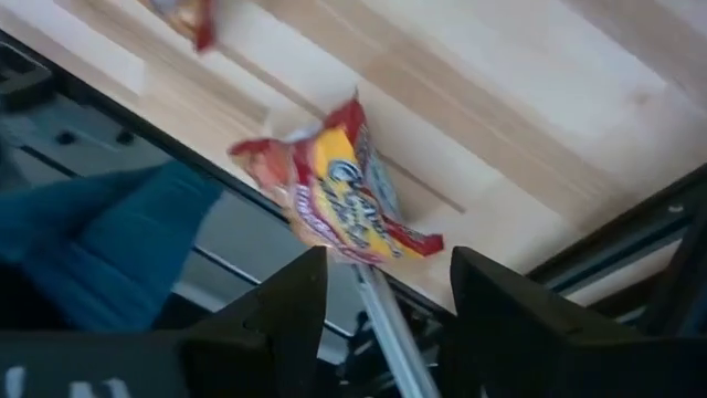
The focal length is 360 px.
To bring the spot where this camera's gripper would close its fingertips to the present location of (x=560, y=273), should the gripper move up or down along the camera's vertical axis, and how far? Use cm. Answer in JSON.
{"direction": "down", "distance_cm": 2.9}

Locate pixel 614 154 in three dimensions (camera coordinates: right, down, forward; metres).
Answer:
(0.138, -0.025, 0.189)

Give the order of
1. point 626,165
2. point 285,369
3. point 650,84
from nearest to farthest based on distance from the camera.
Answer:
point 285,369
point 650,84
point 626,165

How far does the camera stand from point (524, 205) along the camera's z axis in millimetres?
227

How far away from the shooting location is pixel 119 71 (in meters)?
0.28

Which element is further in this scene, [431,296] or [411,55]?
[431,296]

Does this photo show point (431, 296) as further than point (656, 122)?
Yes

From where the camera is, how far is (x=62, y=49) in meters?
0.28

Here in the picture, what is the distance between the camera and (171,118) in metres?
0.29

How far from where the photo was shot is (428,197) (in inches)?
9.80

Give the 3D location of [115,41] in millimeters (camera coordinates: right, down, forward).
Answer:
(-180, -118, 262)

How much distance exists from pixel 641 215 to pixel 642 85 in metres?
0.07

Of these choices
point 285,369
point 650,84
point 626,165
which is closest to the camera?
point 285,369

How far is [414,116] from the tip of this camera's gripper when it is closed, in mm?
130

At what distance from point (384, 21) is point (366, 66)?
0.089ft

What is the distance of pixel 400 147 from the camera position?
0.765ft

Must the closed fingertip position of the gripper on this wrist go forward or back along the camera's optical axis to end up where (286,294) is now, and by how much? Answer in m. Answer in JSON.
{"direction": "back", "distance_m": 0.036}

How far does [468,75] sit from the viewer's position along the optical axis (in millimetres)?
191

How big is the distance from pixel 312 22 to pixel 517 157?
5.62 inches

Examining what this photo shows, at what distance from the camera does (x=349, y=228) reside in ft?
0.72

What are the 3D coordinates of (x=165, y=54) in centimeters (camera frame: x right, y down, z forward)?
(-13.8, -10.5, 25.3)

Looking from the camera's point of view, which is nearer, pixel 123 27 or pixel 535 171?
pixel 535 171

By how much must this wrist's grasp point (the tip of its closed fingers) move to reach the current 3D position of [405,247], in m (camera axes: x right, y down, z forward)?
(0.019, 0.009, 0.106)

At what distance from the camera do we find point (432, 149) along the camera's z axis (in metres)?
0.23

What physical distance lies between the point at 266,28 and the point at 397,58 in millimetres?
83

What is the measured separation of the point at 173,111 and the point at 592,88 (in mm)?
285

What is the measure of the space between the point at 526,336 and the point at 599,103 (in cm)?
16.2
